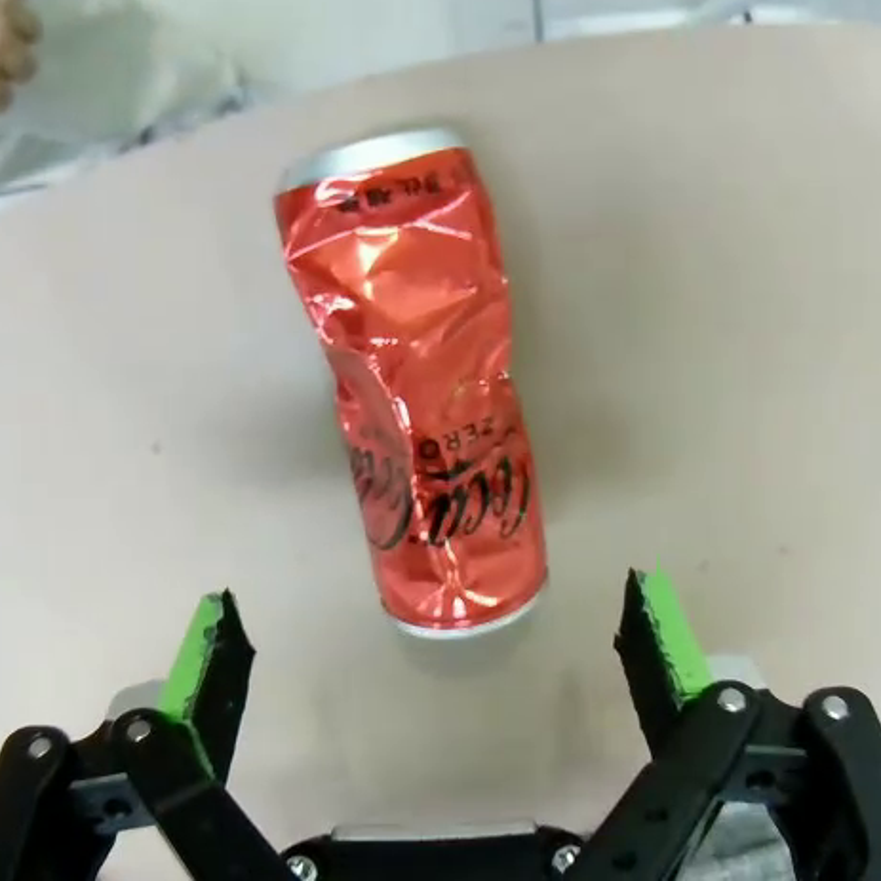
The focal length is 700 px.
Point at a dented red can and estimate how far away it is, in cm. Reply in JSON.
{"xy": [413, 375], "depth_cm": 15.7}
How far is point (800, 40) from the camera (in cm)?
17.1
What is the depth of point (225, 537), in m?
0.228
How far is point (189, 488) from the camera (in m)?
0.223
